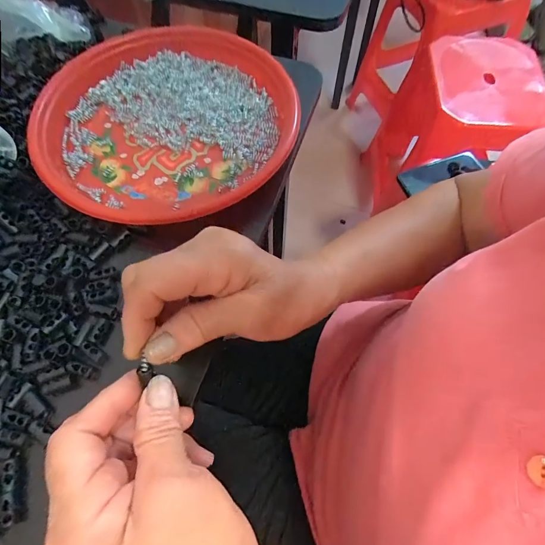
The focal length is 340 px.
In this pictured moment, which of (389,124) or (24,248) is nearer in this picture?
(24,248)

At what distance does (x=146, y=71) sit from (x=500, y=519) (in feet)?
1.443

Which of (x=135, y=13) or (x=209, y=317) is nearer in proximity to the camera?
(x=209, y=317)

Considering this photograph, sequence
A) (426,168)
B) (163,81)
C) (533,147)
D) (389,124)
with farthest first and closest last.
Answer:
(389,124) → (426,168) → (163,81) → (533,147)

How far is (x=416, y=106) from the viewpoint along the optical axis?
115.3 cm

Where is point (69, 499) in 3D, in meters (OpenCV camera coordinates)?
(-0.083, 0.093, 0.139)

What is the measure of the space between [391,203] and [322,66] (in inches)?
23.27

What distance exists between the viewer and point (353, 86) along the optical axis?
1.347 m

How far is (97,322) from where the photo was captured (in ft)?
0.823

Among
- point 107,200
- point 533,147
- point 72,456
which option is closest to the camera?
point 72,456

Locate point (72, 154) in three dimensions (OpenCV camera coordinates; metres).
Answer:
(-0.184, -0.109, 0.315)

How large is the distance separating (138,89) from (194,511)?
1.199ft

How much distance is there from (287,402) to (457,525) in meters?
0.245

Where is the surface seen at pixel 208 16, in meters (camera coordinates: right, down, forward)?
(-0.084, -0.335, 0.447)

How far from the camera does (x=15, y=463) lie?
0.213 metres

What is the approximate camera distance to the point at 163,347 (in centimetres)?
18.8

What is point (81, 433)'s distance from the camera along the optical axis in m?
0.159

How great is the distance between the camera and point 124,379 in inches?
7.33

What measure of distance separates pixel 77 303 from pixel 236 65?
0.286 meters

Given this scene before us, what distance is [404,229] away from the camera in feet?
1.059

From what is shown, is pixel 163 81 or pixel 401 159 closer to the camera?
pixel 163 81

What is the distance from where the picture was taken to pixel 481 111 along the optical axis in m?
0.776
